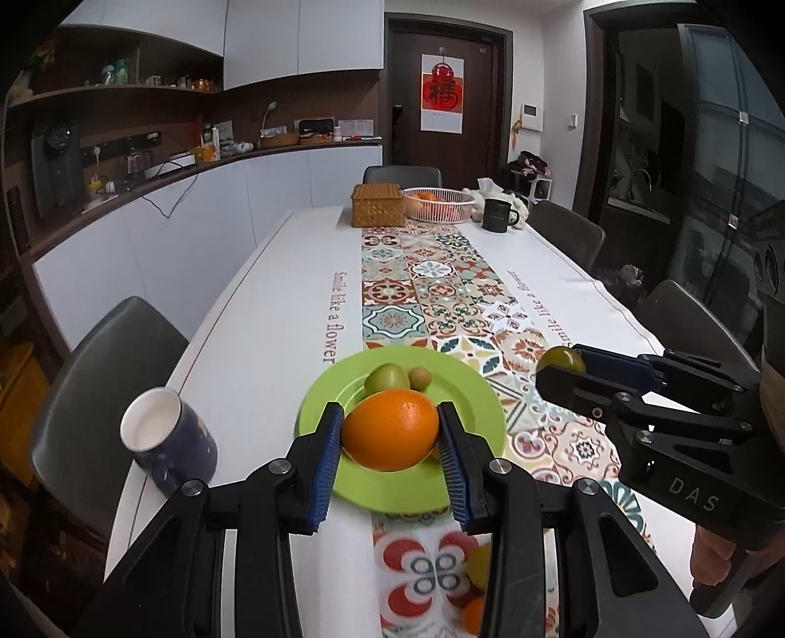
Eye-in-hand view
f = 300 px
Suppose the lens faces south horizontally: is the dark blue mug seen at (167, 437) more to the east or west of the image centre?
east

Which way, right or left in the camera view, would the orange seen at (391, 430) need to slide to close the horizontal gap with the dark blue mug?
left

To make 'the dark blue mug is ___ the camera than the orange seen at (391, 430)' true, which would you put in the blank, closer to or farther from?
farther from

